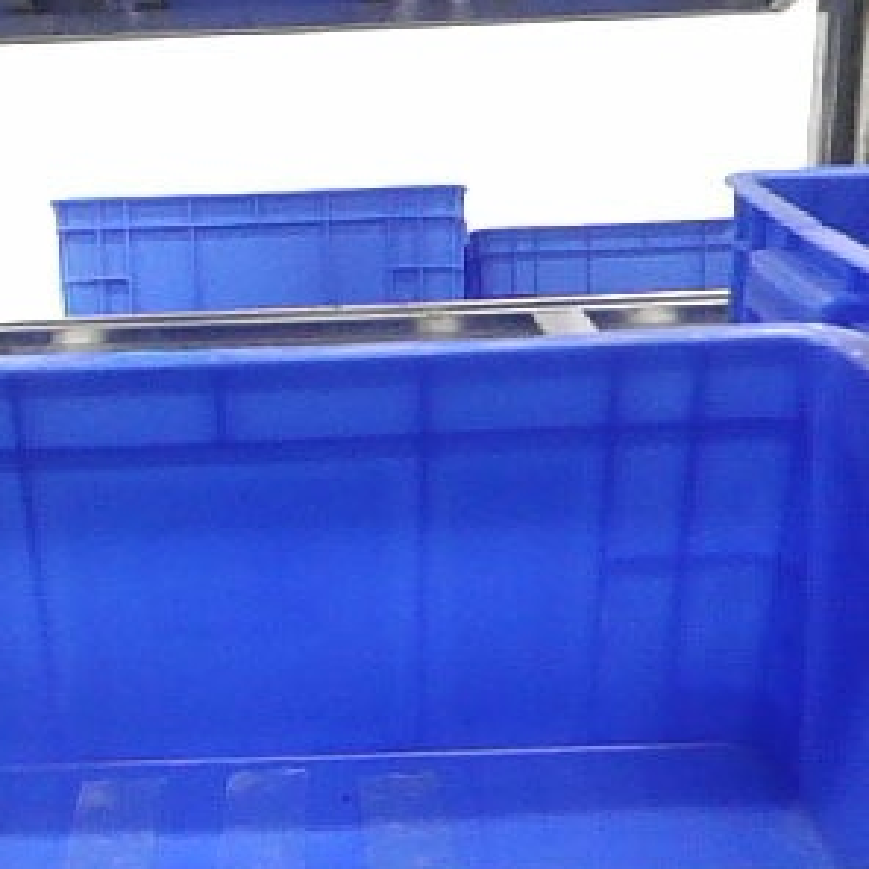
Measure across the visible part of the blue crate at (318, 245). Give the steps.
Real size ≈ 42.9 cm
Edge pixels: (59, 258), (464, 242)
Apparent size = √((464 - 59)² + (258 - 242)²) = 405 px
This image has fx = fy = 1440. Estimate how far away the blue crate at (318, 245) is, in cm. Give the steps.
Distance from the camera = focal length · real size / apparent size = 1440 · 42.9 / 405 = 152.5 cm
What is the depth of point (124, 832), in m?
0.520
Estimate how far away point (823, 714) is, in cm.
49.0
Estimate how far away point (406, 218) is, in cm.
152.0
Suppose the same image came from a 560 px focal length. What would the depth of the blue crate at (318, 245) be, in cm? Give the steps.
Distance from the camera = focal length · real size / apparent size = 560 · 42.9 / 405 = 59.3 cm
